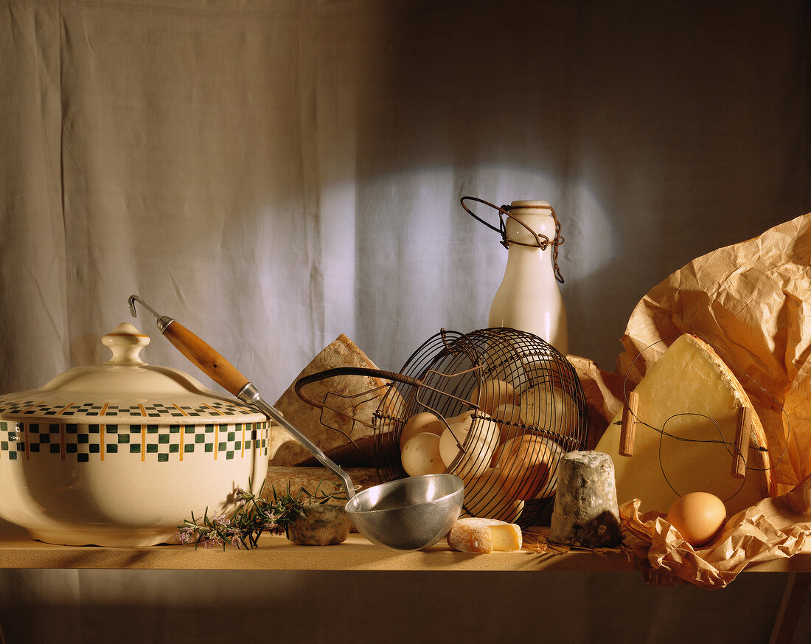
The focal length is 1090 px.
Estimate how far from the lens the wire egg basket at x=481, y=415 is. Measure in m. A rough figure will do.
1.03
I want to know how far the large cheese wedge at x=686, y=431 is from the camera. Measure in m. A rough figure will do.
1.05
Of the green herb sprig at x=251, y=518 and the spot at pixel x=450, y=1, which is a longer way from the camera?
spot at pixel x=450, y=1
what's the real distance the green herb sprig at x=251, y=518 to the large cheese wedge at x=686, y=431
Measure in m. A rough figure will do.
0.42
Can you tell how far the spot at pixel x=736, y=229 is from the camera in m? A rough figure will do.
1.46
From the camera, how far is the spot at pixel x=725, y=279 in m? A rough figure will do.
1.13
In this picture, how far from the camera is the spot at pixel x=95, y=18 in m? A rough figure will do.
1.38
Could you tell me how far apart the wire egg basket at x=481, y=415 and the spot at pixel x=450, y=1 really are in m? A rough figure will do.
0.64
